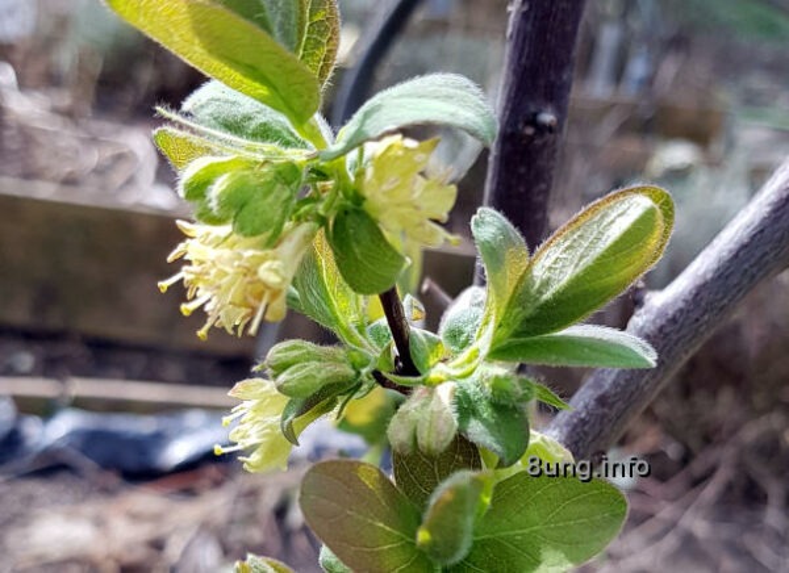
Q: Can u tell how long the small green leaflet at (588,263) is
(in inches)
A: It measures roughly 1 in.
